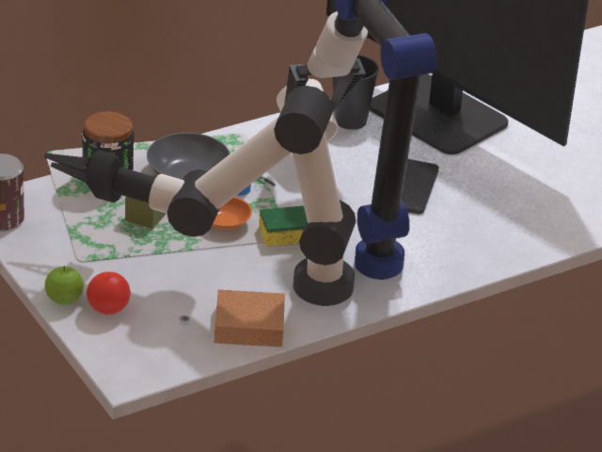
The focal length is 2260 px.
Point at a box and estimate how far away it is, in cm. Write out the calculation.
Location: (249, 318)
Opposite edges: (215, 316), (283, 320)
Apparent size = sqrt((283 - 215)^2 + (320 - 316)^2) = 68 px
Actual size: about 10.6 cm
Depth = focal length * actual size / apparent size = 2260 * 10.6 / 68 = 352.3 cm
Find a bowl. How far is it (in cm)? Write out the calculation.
Location: (185, 153)
Opposite edges: (150, 165), (221, 142)
Apparent size = sqrt((221 - 150)^2 + (165 - 142)^2) = 75 px
Actual size: about 13.2 cm
Depth = focal length * actual size / apparent size = 2260 * 13.2 / 75 = 397.8 cm
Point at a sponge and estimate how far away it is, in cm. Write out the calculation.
Location: (282, 225)
Opposite edges: (260, 228), (305, 224)
Apparent size = sqrt((305 - 260)^2 + (228 - 224)^2) = 45 px
Actual size: about 7.5 cm
Depth = focal length * actual size / apparent size = 2260 * 7.5 / 45 = 376.7 cm
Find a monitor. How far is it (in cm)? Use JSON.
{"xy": [492, 67], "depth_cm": 395.0}
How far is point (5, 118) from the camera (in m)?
5.50
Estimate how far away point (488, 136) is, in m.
4.05
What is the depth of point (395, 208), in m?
3.63
